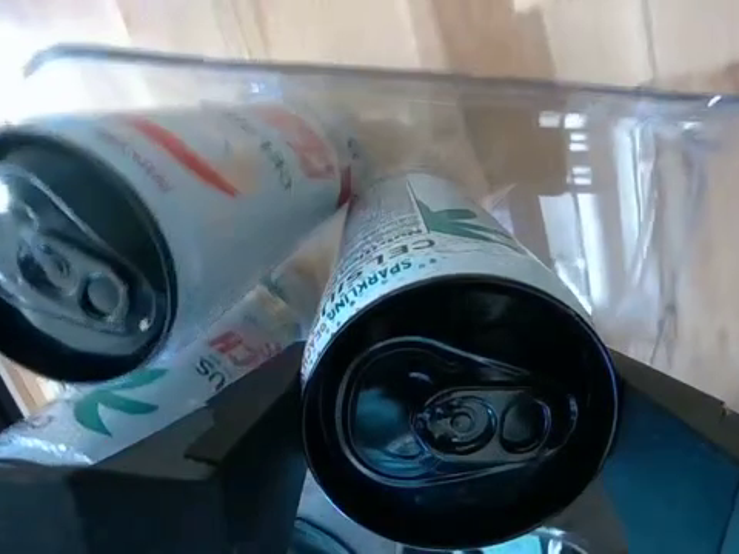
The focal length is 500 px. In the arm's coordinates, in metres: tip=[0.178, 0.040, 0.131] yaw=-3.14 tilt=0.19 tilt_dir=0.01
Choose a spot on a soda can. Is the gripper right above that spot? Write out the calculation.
Soda can: at (456, 370)
Spot straight below the gripper: (456, 367)
Offset right in the picture ≈ 0.002 m
Offset up in the picture ≈ 0.015 m
Picture right, in the arm's axes = (cos(yaw), sin(yaw)) = (cos(-3.14), sin(-3.14)) = (-1.000, -0.002)
Picture up, in the arm's axes = (-sin(yaw), cos(yaw)) = (0.002, -1.000)
Move = offset right * picture right + offset up * picture up = 0.002 * (-1.000, -0.002) + 0.015 * (0.002, -1.000) = (-0.002, -0.015) m
New position = tip + move = (0.178, 0.040) + (-0.002, -0.015) = (0.176, 0.025) m
Distance to move = sqrt((-0.002)^2 + (-0.015)^2) = 0.015 m
Lined up (within 0.02 m)? 0.015 < 0.02, so yes
